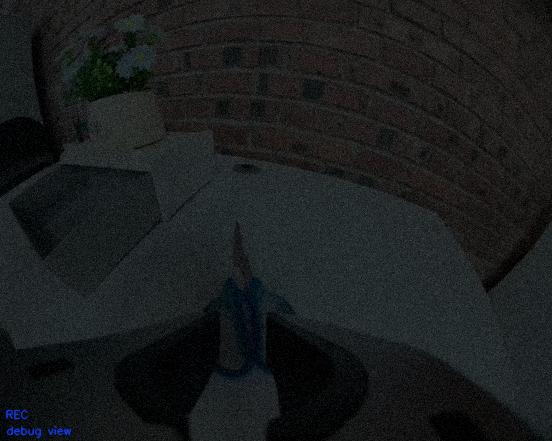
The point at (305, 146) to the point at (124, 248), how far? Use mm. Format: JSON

{"result_mm": 396}

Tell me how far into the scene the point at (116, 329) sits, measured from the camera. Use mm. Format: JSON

{"result_mm": 80}

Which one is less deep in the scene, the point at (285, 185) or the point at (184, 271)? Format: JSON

{"result": "point at (184, 271)"}

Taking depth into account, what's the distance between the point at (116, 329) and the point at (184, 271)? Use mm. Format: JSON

{"result_mm": 76}

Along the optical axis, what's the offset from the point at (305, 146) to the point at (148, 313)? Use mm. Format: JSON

{"result_mm": -294}

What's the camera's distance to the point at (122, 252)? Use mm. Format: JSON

{"result_mm": 126}

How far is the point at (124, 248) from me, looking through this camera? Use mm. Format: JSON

{"result_mm": 129}

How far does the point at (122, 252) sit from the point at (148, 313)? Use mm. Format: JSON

{"result_mm": 73}

